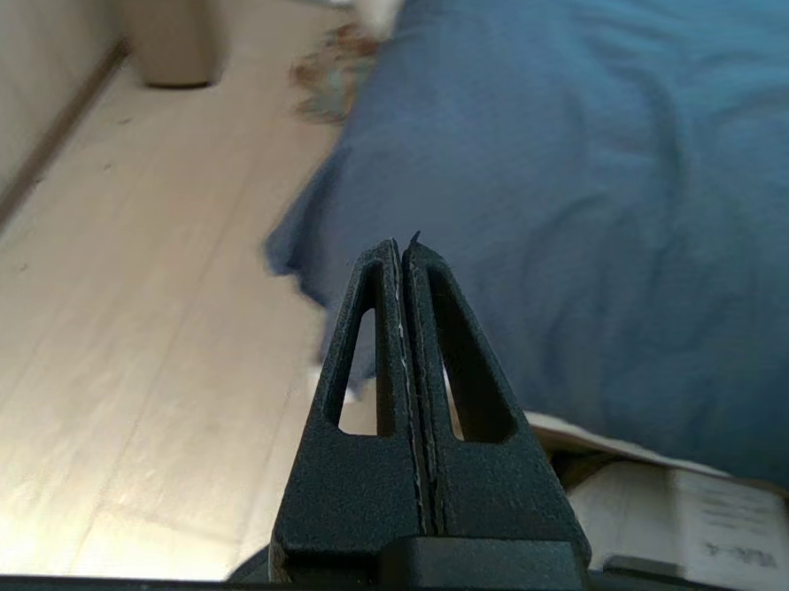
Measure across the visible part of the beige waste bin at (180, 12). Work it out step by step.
True span: about 15.3 cm
Endpoints: (122, 27), (214, 5)
Span in pixels = sqrt((214 - 122)^2 + (27 - 5)^2) = 95 px
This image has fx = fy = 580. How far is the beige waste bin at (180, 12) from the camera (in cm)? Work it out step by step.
Depth = focal length * true span / span in pixels = 580 * 15.3 / 95 = 93.4 cm
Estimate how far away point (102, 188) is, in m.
0.910
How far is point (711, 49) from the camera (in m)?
0.362
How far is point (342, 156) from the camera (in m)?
0.362
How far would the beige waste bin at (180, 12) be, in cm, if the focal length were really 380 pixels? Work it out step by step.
Depth = focal length * true span / span in pixels = 380 * 15.3 / 95 = 61.2 cm
